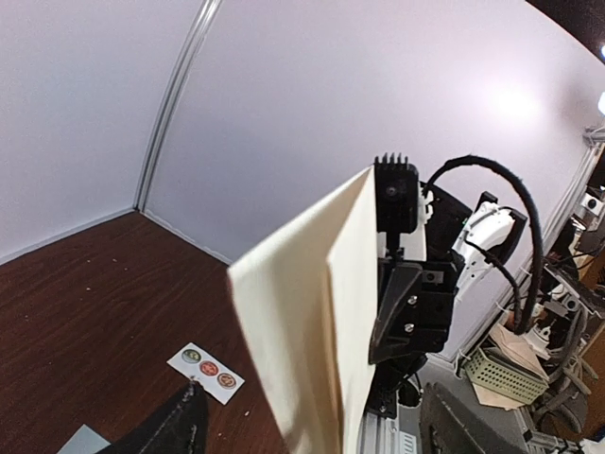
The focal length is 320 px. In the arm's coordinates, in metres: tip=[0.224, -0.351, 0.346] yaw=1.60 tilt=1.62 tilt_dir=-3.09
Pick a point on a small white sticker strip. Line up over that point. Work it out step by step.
Small white sticker strip: pixel (192, 361)
Going straight down, the gripper lands: below the image
Error right in the image ≈ -0.073 m
Error up in the image ≈ 0.294 m
Image right, in the arm's axes = (cos(yaw), sin(yaw)) = (cos(1.60), sin(1.60)) = (-0.029, 1.000)
Image up, in the arm's axes = (-sin(yaw), cos(yaw)) = (-1.000, -0.029)
Move = error right × image right + error up × image up = -0.073 × (-0.029, 1.000) + 0.294 × (-1.000, -0.029) = (-0.292, -0.082) m
New position = tip + move = (0.224, -0.351) + (-0.292, -0.082) = (-0.068, -0.433) m
Distance to move = √((-0.292)² + (-0.082)²) = 0.303 m
Lined up before the move (within 0.02 m)? 0.303 ≥ 0.02, so no
